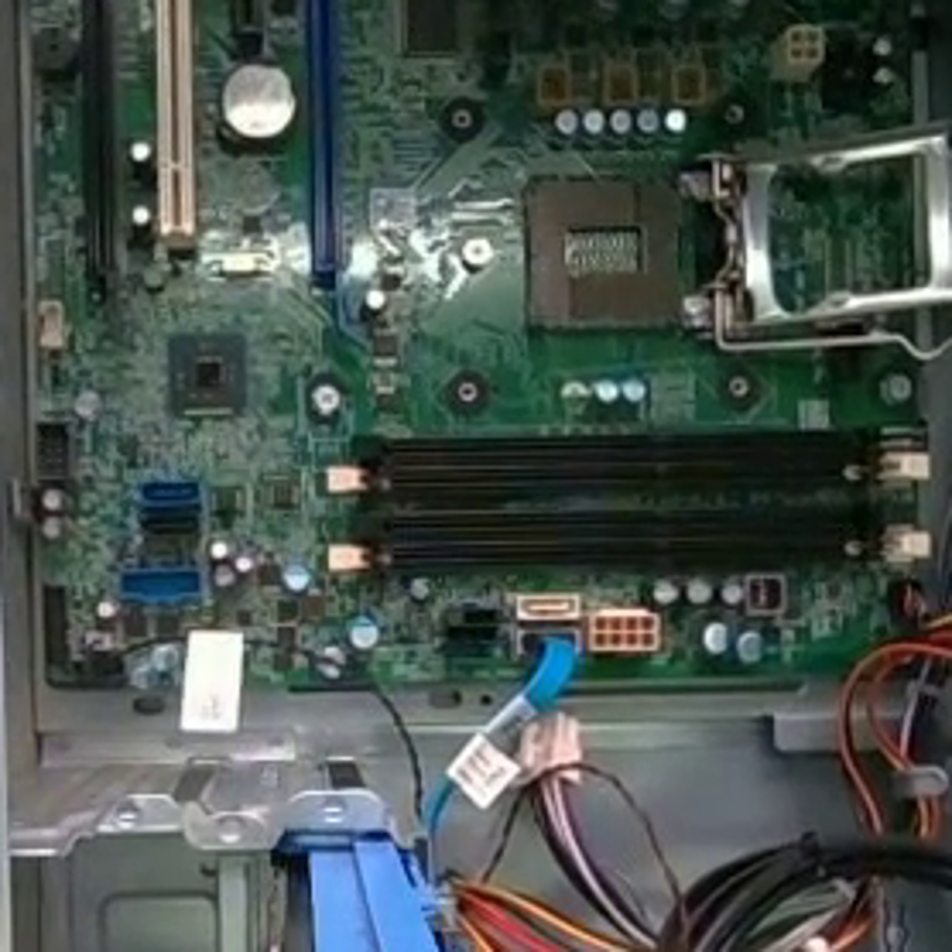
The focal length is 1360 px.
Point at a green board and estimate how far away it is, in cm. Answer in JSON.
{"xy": [532, 39], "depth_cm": 36.9}
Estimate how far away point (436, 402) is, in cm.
37.1
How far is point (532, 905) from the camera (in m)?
0.33
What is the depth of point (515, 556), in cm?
36.8
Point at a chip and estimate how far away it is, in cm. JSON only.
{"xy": [600, 234], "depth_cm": 36.9}
